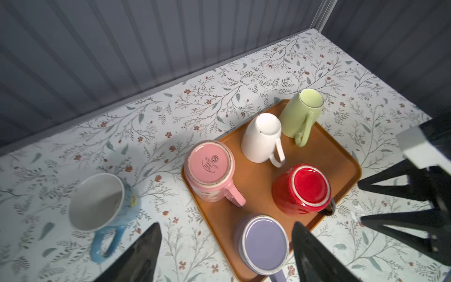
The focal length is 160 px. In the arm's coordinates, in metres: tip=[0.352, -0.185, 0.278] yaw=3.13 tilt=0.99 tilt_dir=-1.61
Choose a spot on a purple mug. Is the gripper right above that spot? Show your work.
Purple mug: at (264, 241)
Spot straight below the gripper: (220, 234)
Gap right in the image ~ 0.068 m
Gap up in the image ~ -0.009 m
Image right, in the arm's axes = (cos(yaw), sin(yaw)) = (cos(3.13), sin(3.13)) = (-1.000, 0.012)
Image up, in the arm's axes = (-sin(yaw), cos(yaw)) = (-0.012, -1.000)
Move = gap right * image right + gap up * image up = 0.068 * (-1.000, 0.012) + (-0.009) * (-0.012, -1.000) = (-0.068, 0.010) m
Goal = tip + move = (0.352, -0.185) + (-0.068, 0.010) = (0.284, -0.175) m
Distance to move = sqrt((-0.068)**2 + 0.010**2) = 0.069 m
Lined up (within 0.02 m)? 0.069 >= 0.02, so no
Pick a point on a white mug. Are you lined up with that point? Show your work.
White mug: at (262, 136)
Spot straight below the gripper: (220, 234)
Gap right in the image ~ 0.079 m
Gap up in the image ~ 0.157 m
Image right, in the arm's axes = (cos(yaw), sin(yaw)) = (cos(3.13), sin(3.13)) = (-1.000, 0.012)
Image up, in the arm's axes = (-sin(yaw), cos(yaw)) = (-0.012, -1.000)
Move = gap right * image right + gap up * image up = 0.079 * (-1.000, 0.012) + 0.157 * (-0.012, -1.000) = (-0.081, -0.156) m
Goal = tip + move = (0.352, -0.185) + (-0.081, -0.156) = (0.271, -0.341) m
Distance to move = sqrt((-0.081)**2 + (-0.156)**2) = 0.176 m
Lined up (within 0.02 m)? 0.176 >= 0.02, so no
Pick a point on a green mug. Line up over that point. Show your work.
Green mug: at (301, 112)
Spot straight below the gripper: (220, 234)
Gap right in the image ~ 0.176 m
Gap up in the image ~ 0.224 m
Image right, in the arm's axes = (cos(yaw), sin(yaw)) = (cos(3.13), sin(3.13)) = (-1.000, 0.012)
Image up, in the arm's axes = (-sin(yaw), cos(yaw)) = (-0.012, -1.000)
Move = gap right * image right + gap up * image up = 0.176 * (-1.000, 0.012) + 0.224 * (-0.012, -1.000) = (-0.179, -0.222) m
Goal = tip + move = (0.352, -0.185) + (-0.179, -0.222) = (0.173, -0.407) m
Distance to move = sqrt((-0.179)**2 + (-0.222)**2) = 0.285 m
Lined up to begin with (within 0.02 m)? 0.285 >= 0.02, so no
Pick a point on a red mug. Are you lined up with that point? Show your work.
Red mug: at (301, 190)
Spot straight below the gripper: (220, 234)
Gap right in the image ~ 0.142 m
Gap up in the image ~ 0.063 m
Image right, in the arm's axes = (cos(yaw), sin(yaw)) = (cos(3.13), sin(3.13)) = (-1.000, 0.012)
Image up, in the arm's axes = (-sin(yaw), cos(yaw)) = (-0.012, -1.000)
Move = gap right * image right + gap up * image up = 0.142 * (-1.000, 0.012) + 0.063 * (-0.012, -1.000) = (-0.143, -0.061) m
Goal = tip + move = (0.352, -0.185) + (-0.143, -0.061) = (0.209, -0.246) m
Distance to move = sqrt((-0.143)**2 + (-0.061)**2) = 0.155 m
Lined up (within 0.02 m)? 0.155 >= 0.02, so no
